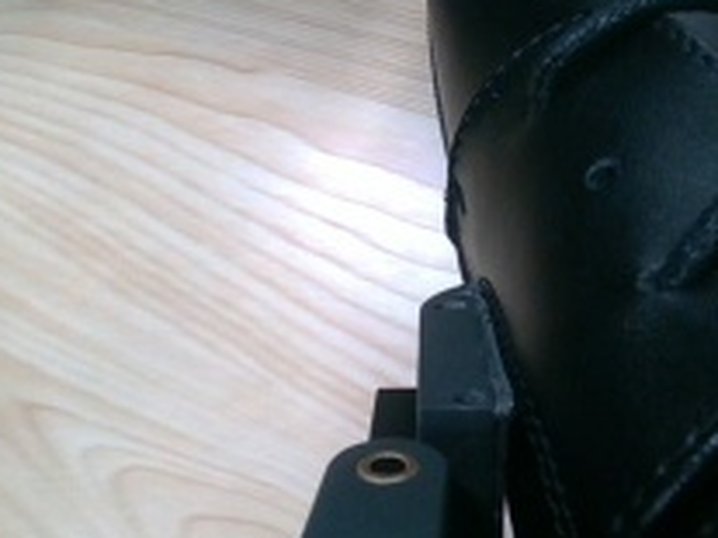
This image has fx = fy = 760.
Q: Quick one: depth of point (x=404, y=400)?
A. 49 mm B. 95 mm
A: B. 95 mm
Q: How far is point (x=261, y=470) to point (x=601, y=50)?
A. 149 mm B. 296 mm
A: A. 149 mm
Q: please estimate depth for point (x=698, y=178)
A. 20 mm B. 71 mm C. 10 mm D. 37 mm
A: B. 71 mm
